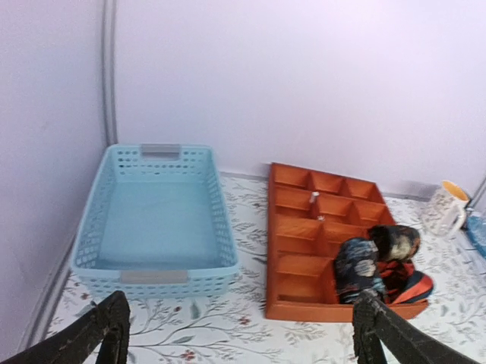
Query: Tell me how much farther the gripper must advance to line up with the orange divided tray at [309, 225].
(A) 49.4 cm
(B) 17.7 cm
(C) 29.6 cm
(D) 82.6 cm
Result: C
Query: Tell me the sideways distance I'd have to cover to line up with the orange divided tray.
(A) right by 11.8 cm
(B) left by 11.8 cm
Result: A
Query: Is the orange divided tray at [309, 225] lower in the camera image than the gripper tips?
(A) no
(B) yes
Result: A
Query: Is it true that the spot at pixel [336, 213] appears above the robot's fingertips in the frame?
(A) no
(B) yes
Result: B
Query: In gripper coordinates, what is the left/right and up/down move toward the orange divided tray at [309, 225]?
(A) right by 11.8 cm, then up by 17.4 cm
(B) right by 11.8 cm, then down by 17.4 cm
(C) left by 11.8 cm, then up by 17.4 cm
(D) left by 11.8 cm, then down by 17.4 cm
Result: B
